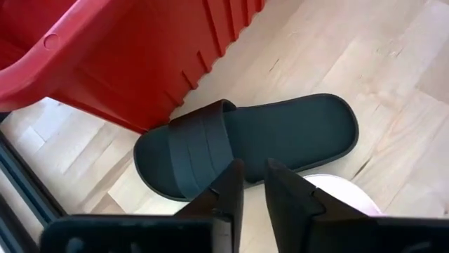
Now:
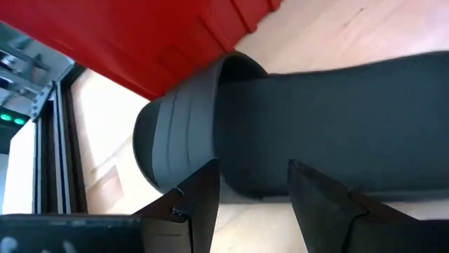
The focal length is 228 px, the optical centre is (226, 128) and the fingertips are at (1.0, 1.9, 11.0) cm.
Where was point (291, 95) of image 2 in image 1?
[255, 120]
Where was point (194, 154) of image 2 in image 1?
[218, 162]
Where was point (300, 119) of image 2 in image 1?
[264, 134]
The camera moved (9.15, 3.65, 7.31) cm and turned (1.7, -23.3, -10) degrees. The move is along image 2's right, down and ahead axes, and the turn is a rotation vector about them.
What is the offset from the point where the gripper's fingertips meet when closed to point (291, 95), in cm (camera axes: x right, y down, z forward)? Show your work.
In image 1: (255, 120)
Lens distortion: small
Without the rotation = (255, 120) rotated by (-1.7, 23.3, 10) degrees = (361, 141)
Shift in x = 361 - 291 = 70 px
Pixels from centre = 361 - 226 = 135 px
Depth = (focal length · move right - pixels from centre · move ahead) / shift = (228 · 9.15 - 135 · 7.31) / 70 = (2086.2 - 986.85) / 70 = 1099.35 / 70 = 15.7 cm
Right of the camera = (x - centre x) · depth / focal length = (291 - 226) · 15.7 / 228 = 4.5 cm
Down from the camera = (y - centre y) · depth / focal length = (95 - 128) · 15.7 / 228 = -2.3 cm
Offset = (right, down, depth) - fingertips = (4.5, -2.3, 15.7) - (1.0, 1.9, 11.0) = (3.5, -4.2, 4.7) cm
If I closed now, would that point be between the fingertips? no
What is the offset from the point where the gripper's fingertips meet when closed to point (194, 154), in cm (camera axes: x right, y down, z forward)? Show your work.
In image 1: (218, 162)
Lens distortion: small
Without the rotation = (218, 162) rotated by (-1.7, 23.3, 10) degrees = (307, 178)
Shift in x = 307 - 194 = 113 px
Pixels from centre = 307 - 226 = 81 px
Depth = (focal length · move right - pixels from centre · move ahead) / shift = (228 · 9.15 - 81 · 7.31) / 113 = (2086.2 - 592.11) / 113 = 1494.09 / 113 = 13.2 cm
Right of the camera = (x - centre x) · depth / focal length = (194 - 226) · 13.2 / 228 = -1.9 cm
Down from the camera = (y - centre y) · depth / focal length = (154 - 128) · 13.2 / 228 = 1.5 cm
Offset = (right, down, depth) - fingertips = (-1.9, 1.5, 13.2) - (1.0, 1.9, 11.0) = (-2.9, -0.4, 2.2) cm
If I closed now, would that point be between the fingertips? no
